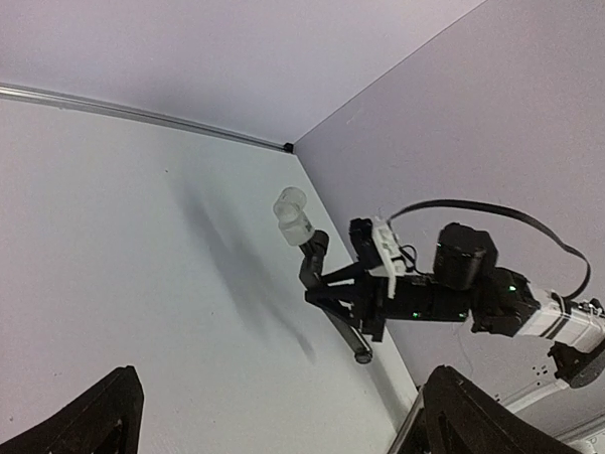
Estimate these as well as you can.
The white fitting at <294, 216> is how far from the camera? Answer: 43.9 cm
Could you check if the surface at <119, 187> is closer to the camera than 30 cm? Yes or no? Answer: No
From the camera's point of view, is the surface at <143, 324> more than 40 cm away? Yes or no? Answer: No
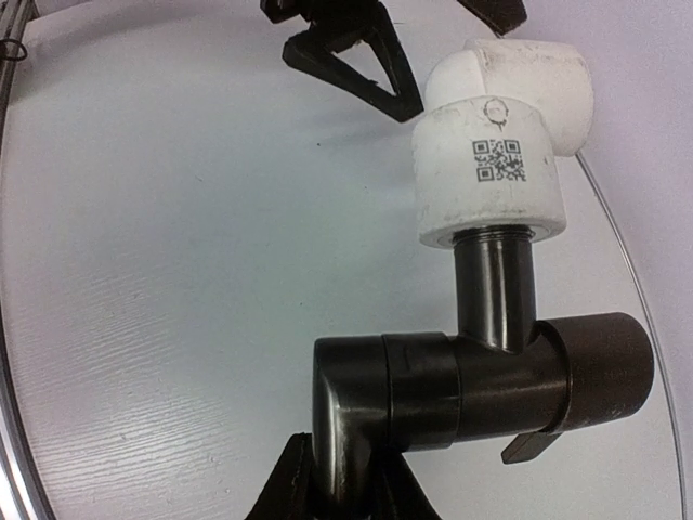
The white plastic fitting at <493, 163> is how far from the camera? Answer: 7.9 cm
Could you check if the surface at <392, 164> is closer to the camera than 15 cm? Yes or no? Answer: No
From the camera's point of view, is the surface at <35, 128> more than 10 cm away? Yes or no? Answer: Yes
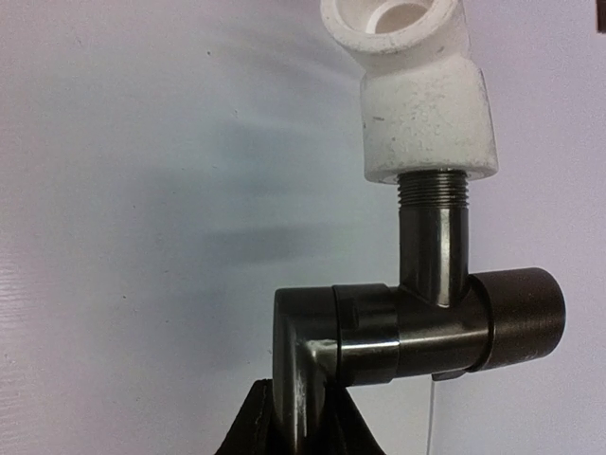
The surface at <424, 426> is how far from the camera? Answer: 47.7 cm
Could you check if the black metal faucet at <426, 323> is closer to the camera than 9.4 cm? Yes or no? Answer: Yes
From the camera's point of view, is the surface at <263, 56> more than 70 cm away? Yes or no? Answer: No
